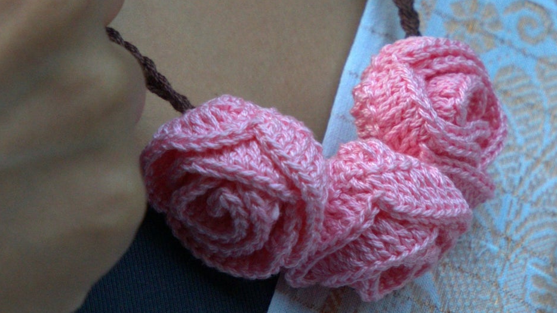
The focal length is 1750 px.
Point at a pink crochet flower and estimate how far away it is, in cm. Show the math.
Pixel: (382, 222)
Opposite edges: (294, 285), (440, 171)
Span in pixels = √((440 − 294)² + (285 − 171)²) = 185 px
Real span ≈ 4.3 cm
Distance from the camera = focal length × real span / span in pixels = 1750 × 4.3 / 185 = 40.7 cm
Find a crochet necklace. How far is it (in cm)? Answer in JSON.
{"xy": [241, 143], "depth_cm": 40.0}
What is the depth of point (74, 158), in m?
0.36
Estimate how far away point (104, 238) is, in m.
0.36
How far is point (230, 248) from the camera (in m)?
0.40
